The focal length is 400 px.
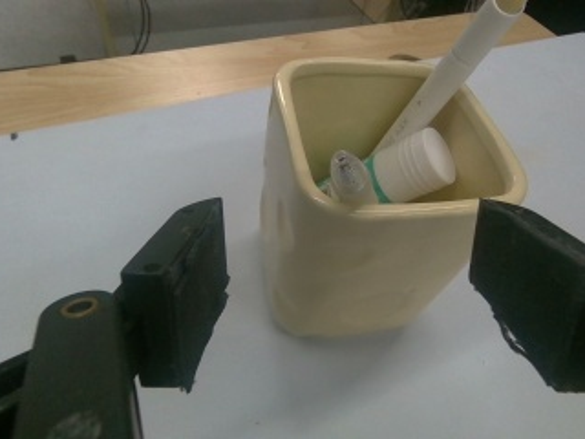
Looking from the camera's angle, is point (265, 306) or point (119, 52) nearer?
point (265, 306)

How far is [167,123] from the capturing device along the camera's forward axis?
0.940 feet

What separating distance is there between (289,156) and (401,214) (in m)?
0.04

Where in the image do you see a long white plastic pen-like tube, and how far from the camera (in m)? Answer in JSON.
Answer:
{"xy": [452, 74], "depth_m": 0.149}

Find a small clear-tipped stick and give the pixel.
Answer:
(346, 180)

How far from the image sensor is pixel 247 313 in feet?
0.69

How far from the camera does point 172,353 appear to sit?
75mm

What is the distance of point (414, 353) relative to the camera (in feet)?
0.67

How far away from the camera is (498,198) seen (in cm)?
12.6

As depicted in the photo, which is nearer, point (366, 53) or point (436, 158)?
point (436, 158)

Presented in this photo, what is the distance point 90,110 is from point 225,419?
0.833 feet

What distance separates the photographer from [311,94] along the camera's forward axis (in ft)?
0.55

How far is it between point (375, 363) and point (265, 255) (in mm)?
78

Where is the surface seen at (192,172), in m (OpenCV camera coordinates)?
(-0.065, -0.030, 0.262)

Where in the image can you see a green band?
[375,182]

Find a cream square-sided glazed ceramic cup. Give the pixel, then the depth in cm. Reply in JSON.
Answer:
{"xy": [361, 255], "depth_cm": 13.2}

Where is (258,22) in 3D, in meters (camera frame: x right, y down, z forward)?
(-0.142, -0.833, 1.681)

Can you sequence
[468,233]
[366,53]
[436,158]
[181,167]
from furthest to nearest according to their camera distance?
[366,53], [181,167], [436,158], [468,233]

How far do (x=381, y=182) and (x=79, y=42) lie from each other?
164.2cm

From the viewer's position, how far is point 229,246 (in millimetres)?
232

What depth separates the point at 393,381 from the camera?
196 mm
